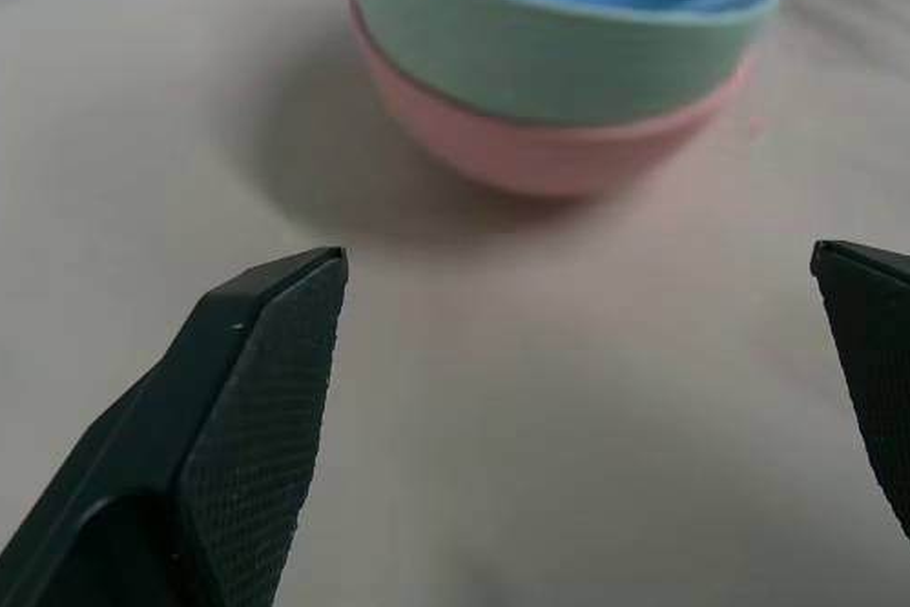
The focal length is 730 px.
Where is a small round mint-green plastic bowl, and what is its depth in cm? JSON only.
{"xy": [506, 53], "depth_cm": 17.7}
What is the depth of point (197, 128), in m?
0.27
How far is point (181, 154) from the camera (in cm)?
25.7
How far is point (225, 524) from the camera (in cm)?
6.2
